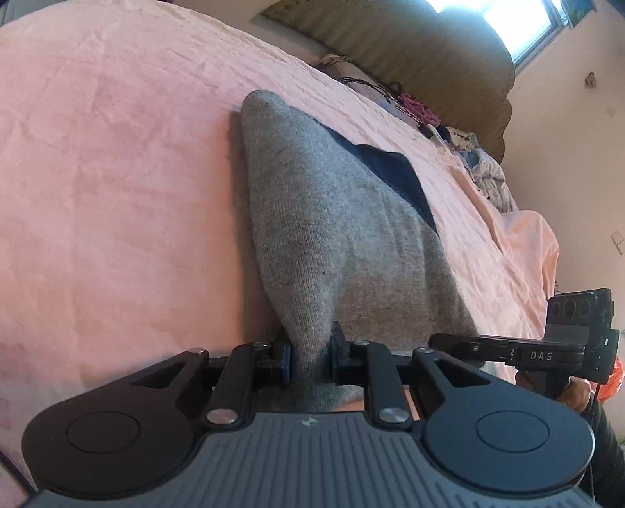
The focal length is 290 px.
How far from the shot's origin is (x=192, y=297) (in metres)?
0.134

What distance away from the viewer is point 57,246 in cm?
10.0

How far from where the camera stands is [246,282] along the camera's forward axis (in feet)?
0.514

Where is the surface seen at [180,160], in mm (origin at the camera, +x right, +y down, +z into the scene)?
(-84, -68, 176)

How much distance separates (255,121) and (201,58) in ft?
0.576

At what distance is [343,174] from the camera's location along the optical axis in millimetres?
215

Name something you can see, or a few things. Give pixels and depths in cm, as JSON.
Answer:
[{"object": "pink bed sheet", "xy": [117, 176], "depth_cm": 14.0}, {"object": "padded headboard", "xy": [410, 43], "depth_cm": 106.7}, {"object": "grey knit sock", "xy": [320, 235], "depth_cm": 14.9}]

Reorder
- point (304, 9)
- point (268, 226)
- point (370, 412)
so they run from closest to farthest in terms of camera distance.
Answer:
1. point (370, 412)
2. point (268, 226)
3. point (304, 9)

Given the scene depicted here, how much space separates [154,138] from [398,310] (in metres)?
0.203

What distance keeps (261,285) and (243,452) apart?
0.382 ft

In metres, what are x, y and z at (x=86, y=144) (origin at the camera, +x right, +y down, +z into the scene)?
(-0.138, -0.073, 0.134)

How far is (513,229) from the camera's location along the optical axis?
2.346 ft

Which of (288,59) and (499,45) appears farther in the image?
(499,45)

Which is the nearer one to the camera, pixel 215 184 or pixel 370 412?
pixel 370 412

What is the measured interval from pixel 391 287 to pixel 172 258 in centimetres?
13.1

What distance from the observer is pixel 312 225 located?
0.494 ft

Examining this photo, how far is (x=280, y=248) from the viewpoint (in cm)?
14.6

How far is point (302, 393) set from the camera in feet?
0.364
